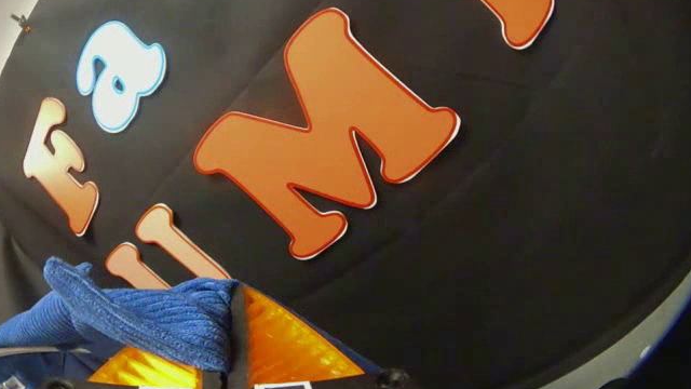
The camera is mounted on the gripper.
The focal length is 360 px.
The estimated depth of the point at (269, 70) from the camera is 52.3 cm.
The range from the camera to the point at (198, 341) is 9.0 cm.
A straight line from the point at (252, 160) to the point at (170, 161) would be 16.2 cm long.
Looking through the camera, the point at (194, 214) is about 58.8 cm away.
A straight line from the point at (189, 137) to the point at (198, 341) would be 55.0 cm long.
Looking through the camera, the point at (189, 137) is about 55.9 cm away.
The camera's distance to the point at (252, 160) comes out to 56.0 cm.
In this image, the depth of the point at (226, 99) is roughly 54.1 cm.
